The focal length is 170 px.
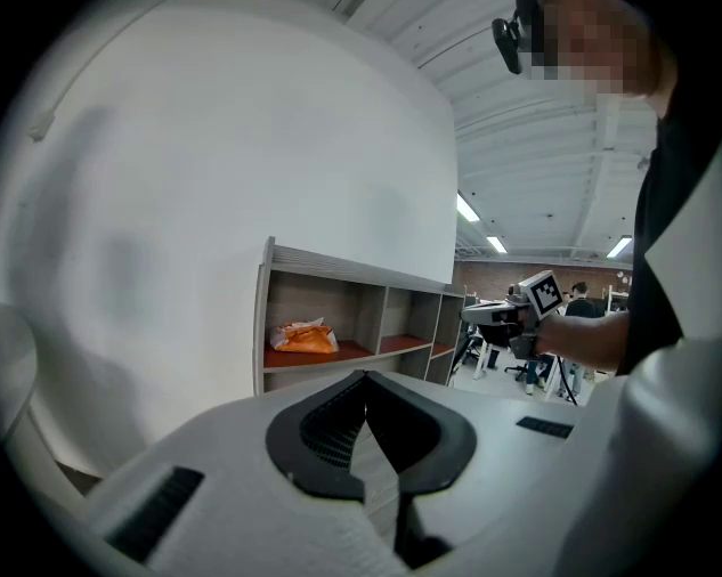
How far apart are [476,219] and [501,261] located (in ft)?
10.886

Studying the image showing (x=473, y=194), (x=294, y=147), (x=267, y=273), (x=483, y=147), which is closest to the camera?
(x=267, y=273)

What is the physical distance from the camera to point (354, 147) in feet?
1.654

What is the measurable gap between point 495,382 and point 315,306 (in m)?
3.407

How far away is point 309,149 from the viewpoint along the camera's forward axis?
0.424 meters

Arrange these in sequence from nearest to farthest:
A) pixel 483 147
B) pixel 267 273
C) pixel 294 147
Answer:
pixel 267 273, pixel 294 147, pixel 483 147

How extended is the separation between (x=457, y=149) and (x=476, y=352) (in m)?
3.796

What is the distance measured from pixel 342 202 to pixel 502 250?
190.97 inches

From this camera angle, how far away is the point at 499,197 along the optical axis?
2140 millimetres

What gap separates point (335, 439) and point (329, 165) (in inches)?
24.17

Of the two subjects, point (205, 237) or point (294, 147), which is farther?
point (294, 147)

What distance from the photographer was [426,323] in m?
0.704

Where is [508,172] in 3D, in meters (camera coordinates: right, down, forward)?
(1.828, -1.442, 1.493)

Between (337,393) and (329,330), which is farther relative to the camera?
(329,330)

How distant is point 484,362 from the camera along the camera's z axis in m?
2.754

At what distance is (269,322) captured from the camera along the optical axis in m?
0.435

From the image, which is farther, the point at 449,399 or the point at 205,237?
the point at 205,237

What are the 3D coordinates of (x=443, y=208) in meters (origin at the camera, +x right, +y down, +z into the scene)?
(0.453, -0.445, 0.845)

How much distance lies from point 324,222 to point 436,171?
0.750 m

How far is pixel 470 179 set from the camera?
1962 millimetres

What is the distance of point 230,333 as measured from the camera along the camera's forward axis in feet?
1.224

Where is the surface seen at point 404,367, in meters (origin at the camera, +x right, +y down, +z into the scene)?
(0.206, 0.379, 0.765)

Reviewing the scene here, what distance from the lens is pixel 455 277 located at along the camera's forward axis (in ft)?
17.745
